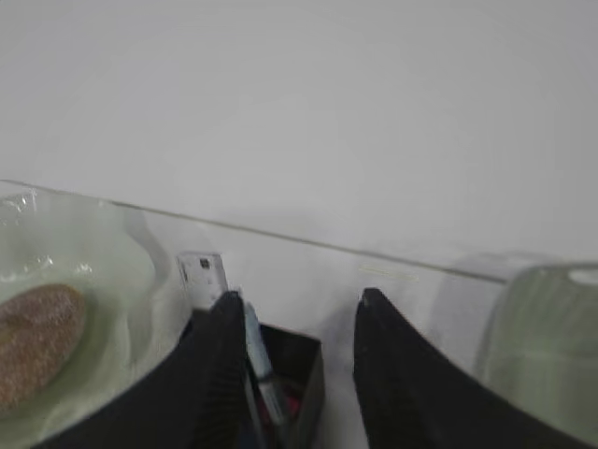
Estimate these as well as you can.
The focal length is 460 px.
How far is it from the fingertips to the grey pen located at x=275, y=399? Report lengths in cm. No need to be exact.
About 14 centimeters straight-line.
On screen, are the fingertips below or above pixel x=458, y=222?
The fingertips appear below pixel x=458, y=222 in the shot.
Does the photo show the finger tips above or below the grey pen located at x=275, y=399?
In the photo, the finger tips are above the grey pen located at x=275, y=399.
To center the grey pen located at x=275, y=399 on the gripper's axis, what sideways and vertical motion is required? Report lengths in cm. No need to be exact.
It's 1 centimeter left and 12 centimeters down.
